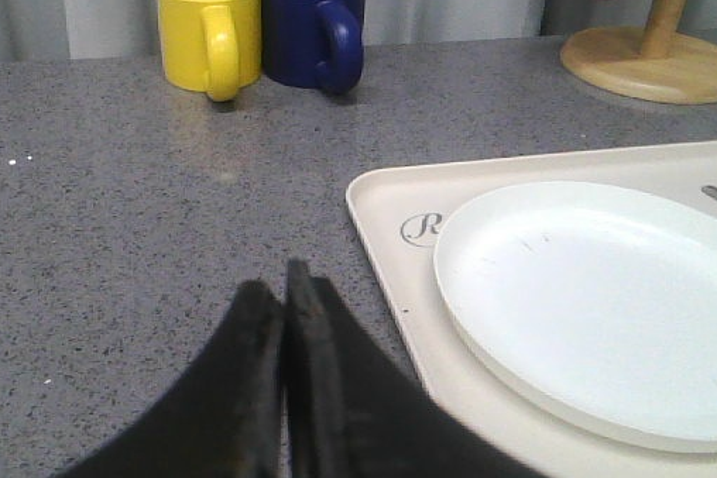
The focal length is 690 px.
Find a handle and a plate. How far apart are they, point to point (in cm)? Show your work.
Handle: at (339, 72), depth: about 54.7 cm
Plate: at (586, 289), depth: about 37.2 cm
Difference in the image plane: about 18.3 cm
Depth difference = 54.7 - 37.2 = 17.5 cm
Distance = sqrt(difference in the image plane^2 + depth difference^2) = sqrt(18.3^2 + 17.5^2) = 25.3 cm
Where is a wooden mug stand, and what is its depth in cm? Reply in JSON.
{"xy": [655, 64], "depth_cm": 60.6}
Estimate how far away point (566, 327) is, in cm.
34.8
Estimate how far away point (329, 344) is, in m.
0.09
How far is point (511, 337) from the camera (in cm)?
34.2
